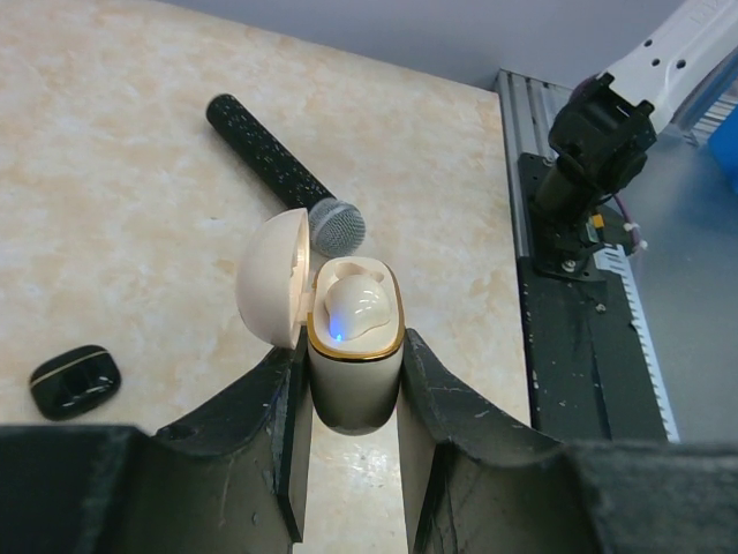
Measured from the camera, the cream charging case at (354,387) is 0.107 m away.
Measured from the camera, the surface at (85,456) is 0.032 m away.
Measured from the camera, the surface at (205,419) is 0.080 m away.
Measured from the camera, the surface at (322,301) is 0.113 m away.
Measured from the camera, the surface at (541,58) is 0.762 m away.
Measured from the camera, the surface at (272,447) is 0.077 m away.
